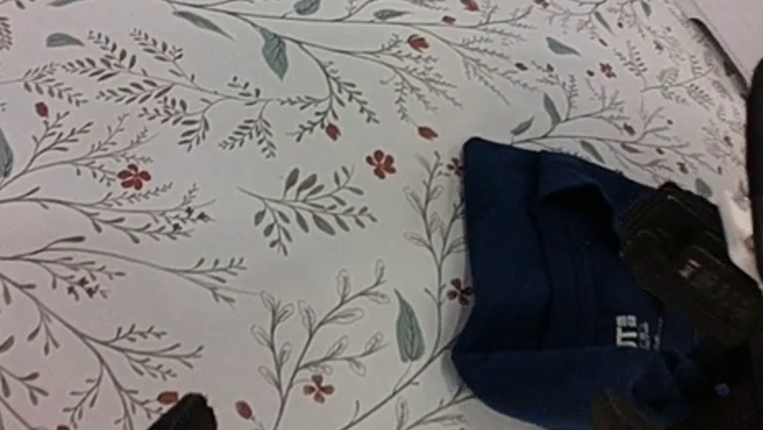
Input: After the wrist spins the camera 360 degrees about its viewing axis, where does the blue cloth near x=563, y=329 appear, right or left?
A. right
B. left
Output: A
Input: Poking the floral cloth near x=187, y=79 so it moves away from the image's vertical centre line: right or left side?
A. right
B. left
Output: A
